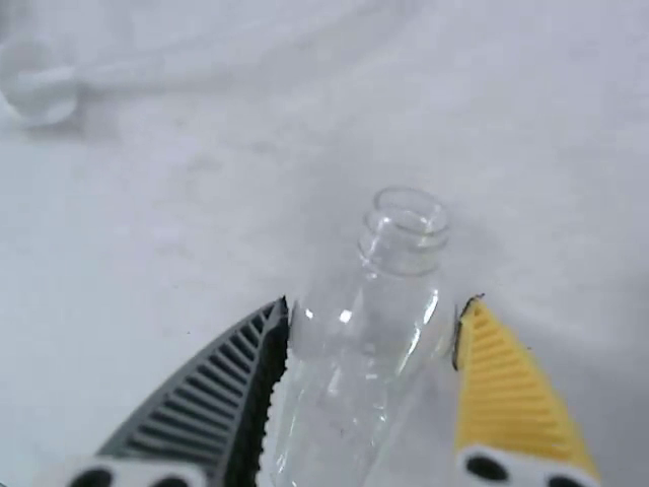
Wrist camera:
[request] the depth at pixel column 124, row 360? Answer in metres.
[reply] 0.249 m
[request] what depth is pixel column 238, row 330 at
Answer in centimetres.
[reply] 11.4 cm
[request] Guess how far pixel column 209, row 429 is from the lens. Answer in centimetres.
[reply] 8.7 cm
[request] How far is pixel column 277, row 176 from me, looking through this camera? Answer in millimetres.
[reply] 144 mm
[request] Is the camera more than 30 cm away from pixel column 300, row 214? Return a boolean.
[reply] false
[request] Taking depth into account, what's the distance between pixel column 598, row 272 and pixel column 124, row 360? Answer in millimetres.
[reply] 228 mm
